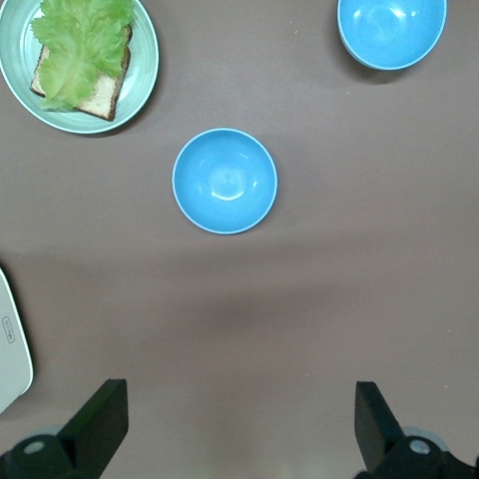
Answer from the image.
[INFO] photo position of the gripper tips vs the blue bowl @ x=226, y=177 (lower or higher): lower
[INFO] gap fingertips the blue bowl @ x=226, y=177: 405 millimetres
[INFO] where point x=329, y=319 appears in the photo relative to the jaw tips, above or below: above
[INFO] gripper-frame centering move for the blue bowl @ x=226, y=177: left by 48 millimetres, up by 121 millimetres
